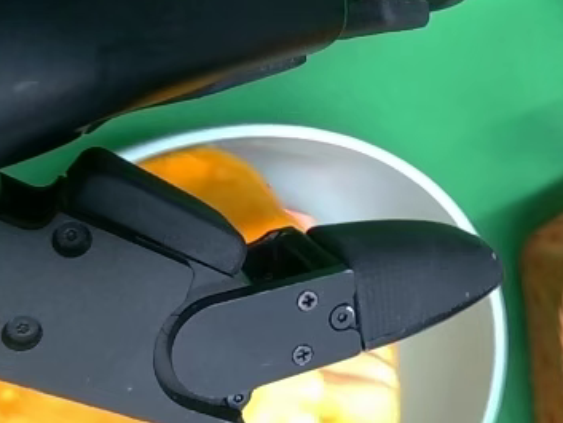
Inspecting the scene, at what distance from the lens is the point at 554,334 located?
315 millimetres

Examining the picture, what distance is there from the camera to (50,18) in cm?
6.9

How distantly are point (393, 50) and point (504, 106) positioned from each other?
0.073 metres

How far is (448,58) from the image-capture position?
0.287 m

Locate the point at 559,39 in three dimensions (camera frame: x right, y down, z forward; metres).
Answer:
(0.141, -0.088, 0.304)

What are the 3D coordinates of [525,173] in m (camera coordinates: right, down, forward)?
(0.133, -0.021, 0.328)

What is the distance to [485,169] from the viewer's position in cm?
31.8

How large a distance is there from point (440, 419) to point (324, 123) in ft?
0.469

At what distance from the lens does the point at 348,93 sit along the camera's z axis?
278 mm

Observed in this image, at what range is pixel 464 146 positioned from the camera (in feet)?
1.013

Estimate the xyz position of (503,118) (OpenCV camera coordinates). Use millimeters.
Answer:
(113, -47, 310)

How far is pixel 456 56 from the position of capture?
0.288 m

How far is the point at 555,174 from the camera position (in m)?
0.335

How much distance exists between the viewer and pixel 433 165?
0.306 metres
